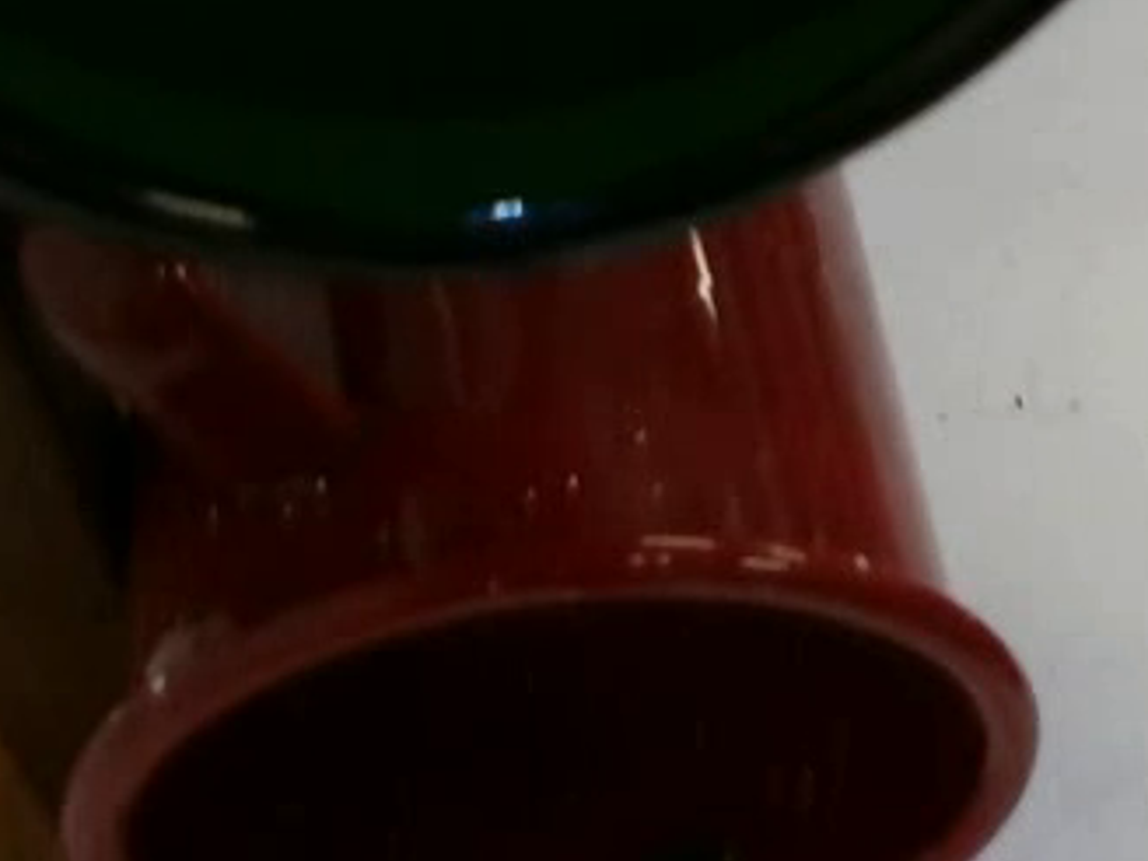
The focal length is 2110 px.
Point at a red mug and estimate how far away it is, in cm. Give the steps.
Location: (540, 575)
Edge pixels: (137, 639), (937, 581)
Size in the image = sqrt((937 - 137)^2 + (639 - 581)^2) = 802 px
Physical size ≈ 7.6 cm
Distance = focal length * physical size / size in the image = 2110 * 7.6 / 802 = 20.0 cm
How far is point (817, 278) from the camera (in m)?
0.226
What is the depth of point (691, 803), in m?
0.269
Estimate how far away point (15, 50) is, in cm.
12.2
